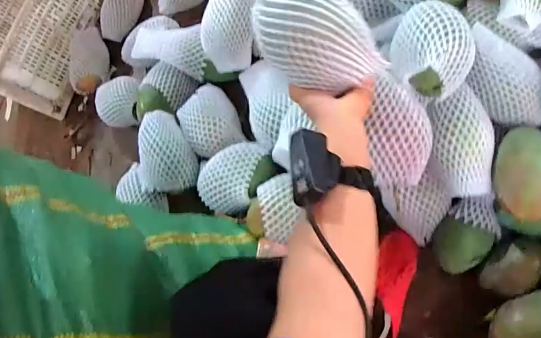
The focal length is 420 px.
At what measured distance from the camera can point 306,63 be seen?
479 millimetres

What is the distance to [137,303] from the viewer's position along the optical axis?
1.396 ft

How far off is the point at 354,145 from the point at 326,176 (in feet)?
0.27

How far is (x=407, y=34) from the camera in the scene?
0.55 meters

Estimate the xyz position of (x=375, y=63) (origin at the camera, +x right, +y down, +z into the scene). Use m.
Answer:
(0.126, -0.135, 0.501)

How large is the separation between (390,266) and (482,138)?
251 mm

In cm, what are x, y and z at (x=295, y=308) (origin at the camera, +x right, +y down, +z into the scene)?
(1.7, 11.0, 31.9)

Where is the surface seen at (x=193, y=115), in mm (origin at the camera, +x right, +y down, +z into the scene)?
(-164, -111, 854)

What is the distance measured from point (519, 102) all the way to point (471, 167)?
12.7 cm

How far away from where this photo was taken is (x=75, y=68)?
104.6 cm

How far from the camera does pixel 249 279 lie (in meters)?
0.37

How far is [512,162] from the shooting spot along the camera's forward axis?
502mm

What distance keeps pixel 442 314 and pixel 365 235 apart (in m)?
0.38

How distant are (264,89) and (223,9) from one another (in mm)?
193

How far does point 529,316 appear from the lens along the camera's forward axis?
1.708 ft

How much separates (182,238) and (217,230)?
84 millimetres

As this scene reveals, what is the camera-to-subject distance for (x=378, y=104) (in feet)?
1.84

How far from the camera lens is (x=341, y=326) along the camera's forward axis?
30.8 cm
